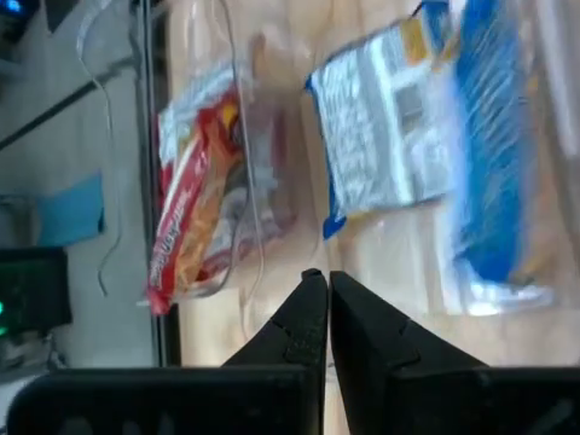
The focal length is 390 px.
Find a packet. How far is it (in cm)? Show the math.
Pixel: (376, 86)
Edges: (320, 126), (442, 112)
Apparent size = √((442 − 320)² + (126 − 112)²) = 123 px
Real size ≈ 8.3 cm
Depth = focal length × real size ÷ apparent size = 390 × 8.3 ÷ 123 = 26.3 cm
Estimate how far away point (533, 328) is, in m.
0.231
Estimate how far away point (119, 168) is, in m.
2.079
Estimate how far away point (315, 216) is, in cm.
33.1
